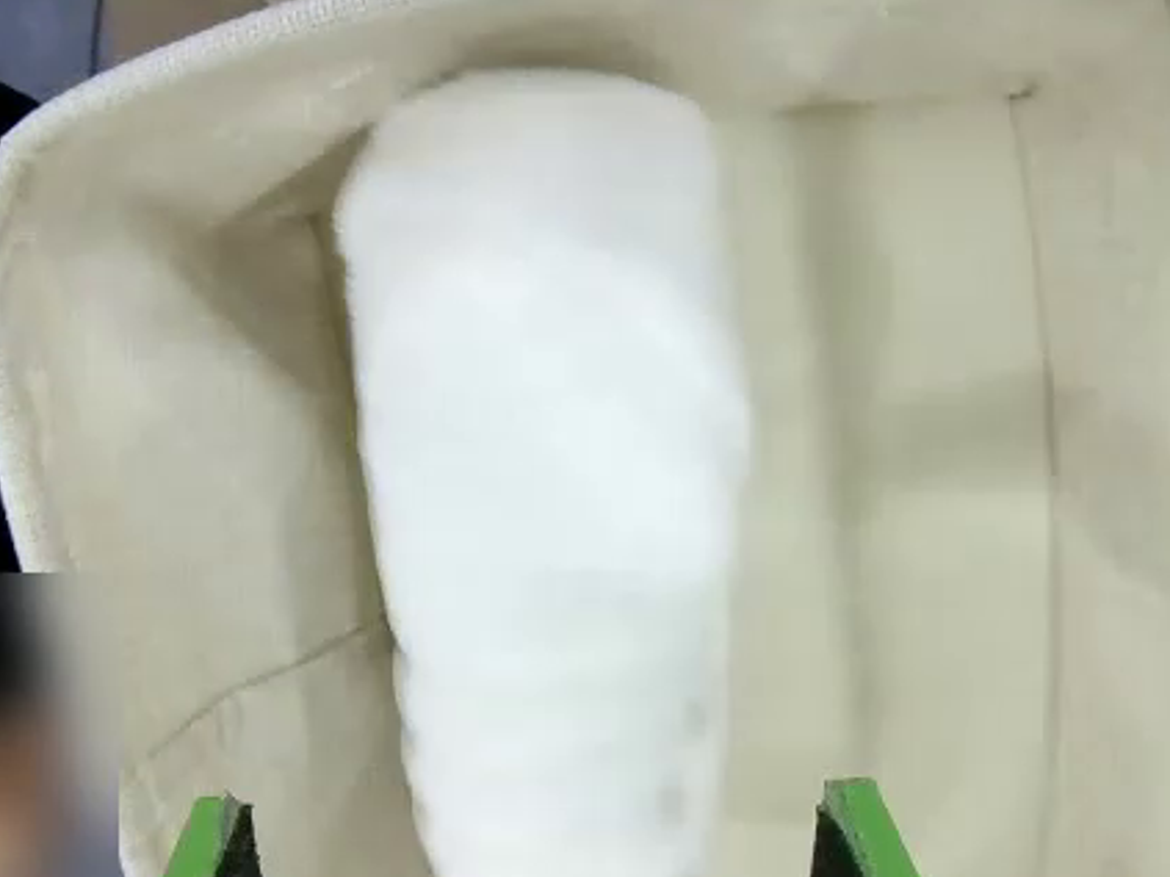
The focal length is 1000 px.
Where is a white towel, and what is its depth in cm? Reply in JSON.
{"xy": [551, 493], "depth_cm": 21.4}
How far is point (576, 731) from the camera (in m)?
0.228
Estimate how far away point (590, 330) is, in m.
0.201
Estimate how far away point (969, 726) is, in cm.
27.4
